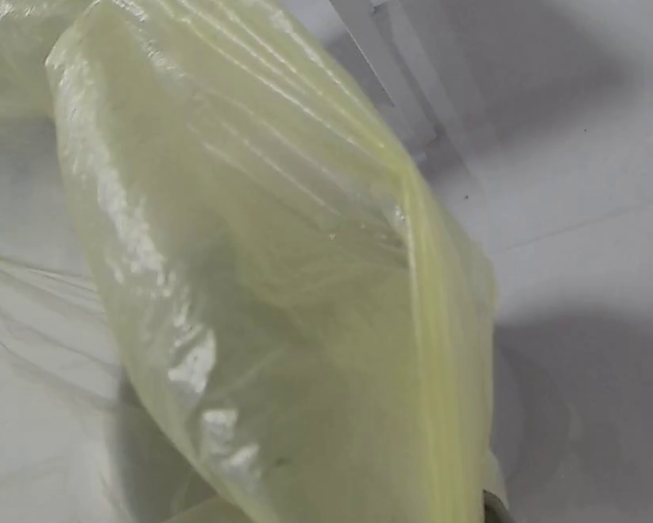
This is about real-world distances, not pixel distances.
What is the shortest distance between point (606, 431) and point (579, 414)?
0.089ft

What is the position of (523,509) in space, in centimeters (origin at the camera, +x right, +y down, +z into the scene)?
(15.3, 21.1, 28.3)

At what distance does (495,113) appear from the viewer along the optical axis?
17.86 inches

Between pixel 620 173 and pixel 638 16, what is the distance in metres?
0.265

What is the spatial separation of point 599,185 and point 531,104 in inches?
5.61

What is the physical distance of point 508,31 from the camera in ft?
1.633

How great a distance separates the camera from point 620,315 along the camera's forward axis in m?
0.292

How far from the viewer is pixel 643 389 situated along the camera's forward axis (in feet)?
0.850

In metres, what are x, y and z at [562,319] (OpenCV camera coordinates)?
(0.207, 0.052, 0.322)

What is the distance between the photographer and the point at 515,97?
44.5 centimetres

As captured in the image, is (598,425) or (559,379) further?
(559,379)

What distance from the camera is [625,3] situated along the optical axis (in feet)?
1.334

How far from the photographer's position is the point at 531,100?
1.413 ft

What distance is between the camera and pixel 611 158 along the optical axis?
34.7 centimetres

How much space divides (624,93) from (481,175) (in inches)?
7.70

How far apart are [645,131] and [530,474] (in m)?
0.365

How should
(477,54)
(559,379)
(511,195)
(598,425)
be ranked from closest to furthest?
(598,425) → (559,379) → (511,195) → (477,54)

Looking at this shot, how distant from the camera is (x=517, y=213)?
38.8cm

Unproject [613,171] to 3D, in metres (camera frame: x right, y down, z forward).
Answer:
(0.281, -0.096, 0.341)

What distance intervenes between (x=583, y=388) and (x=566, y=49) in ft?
1.373

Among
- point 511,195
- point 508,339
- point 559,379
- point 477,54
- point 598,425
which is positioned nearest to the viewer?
point 598,425

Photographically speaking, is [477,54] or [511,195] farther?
[477,54]
